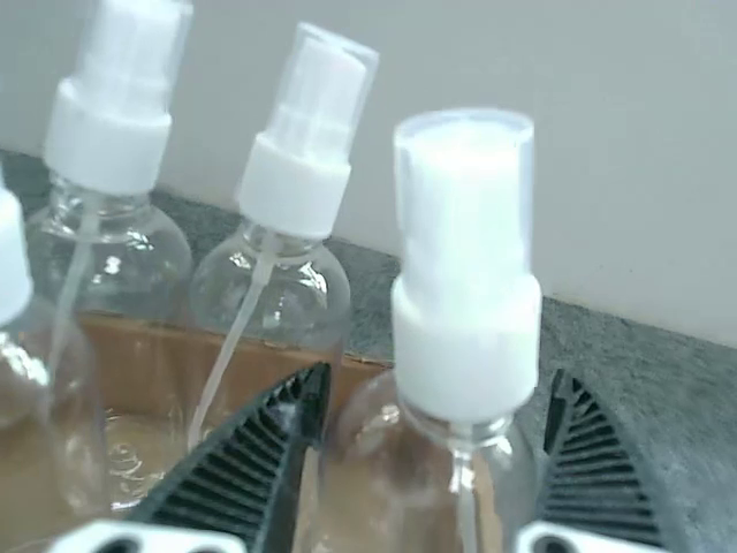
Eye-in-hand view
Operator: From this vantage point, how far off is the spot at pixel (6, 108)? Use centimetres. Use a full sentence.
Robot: Relative to the camera, the spot at pixel (6, 108) sits at a depth of 34.8 cm.
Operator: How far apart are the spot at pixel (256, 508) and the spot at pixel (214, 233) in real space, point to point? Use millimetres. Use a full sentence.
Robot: The actual distance between the spot at pixel (256, 508) and the spot at pixel (214, 233) is close to 271 mm.
